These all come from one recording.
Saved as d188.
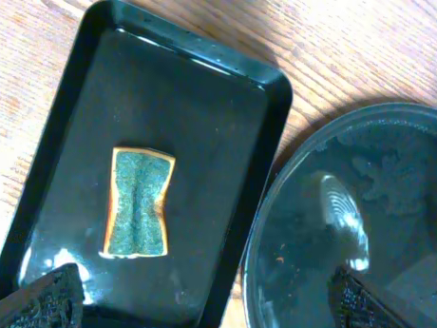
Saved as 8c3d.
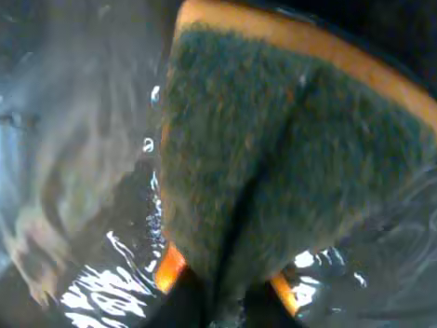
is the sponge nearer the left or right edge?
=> Right
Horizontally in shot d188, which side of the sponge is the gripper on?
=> Right
